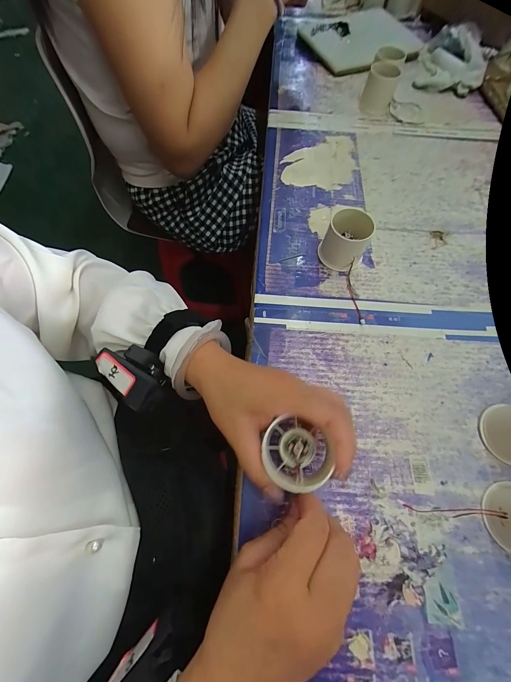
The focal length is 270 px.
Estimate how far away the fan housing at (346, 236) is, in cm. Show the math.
Opposite edges: (360, 209), (332, 269)
True span ~ 8.0 cm
Apparent span = sqrt((360 - 332)**2 + (269 - 209)**2) = 66 px
Depth = focal length * true span / apparent span = 270 * 8.0 / 66 = 32.7 cm
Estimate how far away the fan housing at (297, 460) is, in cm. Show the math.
Opposite edges: (294, 417), (294, 494)
True span ~ 5.8 cm
Apparent span = 494 - 417 = 77 px
Depth = focal length * true span / apparent span = 270 * 5.8 / 77 = 20.3 cm
